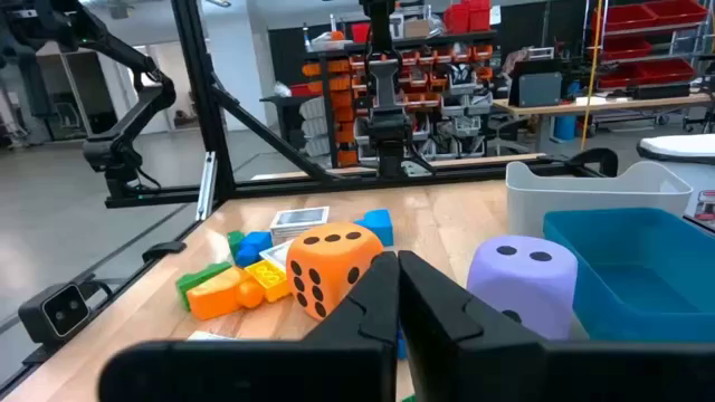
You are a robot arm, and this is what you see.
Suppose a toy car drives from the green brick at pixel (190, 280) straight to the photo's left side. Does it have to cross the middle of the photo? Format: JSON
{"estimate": "no"}

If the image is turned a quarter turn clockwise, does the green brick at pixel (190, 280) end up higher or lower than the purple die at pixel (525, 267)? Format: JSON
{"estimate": "higher"}

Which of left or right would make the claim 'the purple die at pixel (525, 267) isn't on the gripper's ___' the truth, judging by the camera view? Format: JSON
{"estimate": "left"}

